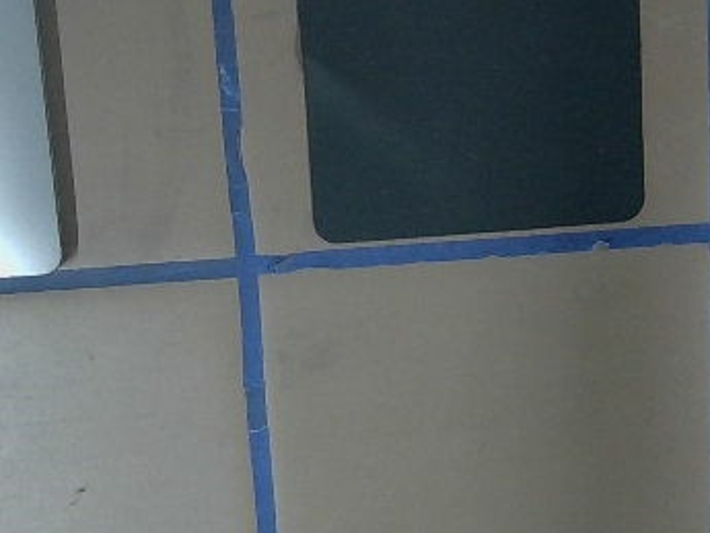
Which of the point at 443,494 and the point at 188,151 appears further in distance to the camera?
the point at 443,494

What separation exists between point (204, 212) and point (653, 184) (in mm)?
221

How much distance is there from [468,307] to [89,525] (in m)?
0.22

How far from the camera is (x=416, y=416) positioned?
48.6 cm

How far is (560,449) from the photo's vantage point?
0.49 metres

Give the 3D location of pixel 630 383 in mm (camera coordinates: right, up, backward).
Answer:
(141, -60, -490)

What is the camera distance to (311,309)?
47.5 cm

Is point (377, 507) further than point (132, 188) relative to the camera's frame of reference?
Yes

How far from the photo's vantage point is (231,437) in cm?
48.3

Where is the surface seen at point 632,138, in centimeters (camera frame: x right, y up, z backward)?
(13.5, 6.2, -47.0)

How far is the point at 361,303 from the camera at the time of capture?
1.563ft

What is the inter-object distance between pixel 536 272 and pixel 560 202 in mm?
36

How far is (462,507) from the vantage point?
494mm

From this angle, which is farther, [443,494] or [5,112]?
[443,494]

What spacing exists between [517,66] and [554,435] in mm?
186

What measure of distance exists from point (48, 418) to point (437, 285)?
20.7 centimetres

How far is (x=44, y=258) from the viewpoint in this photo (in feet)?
1.50

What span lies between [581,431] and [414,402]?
8.8 centimetres

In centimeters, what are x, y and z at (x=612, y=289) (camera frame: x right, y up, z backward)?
(12.9, -1.1, -48.2)

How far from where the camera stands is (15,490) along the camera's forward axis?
48.0 cm

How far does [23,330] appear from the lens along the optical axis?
1.538ft
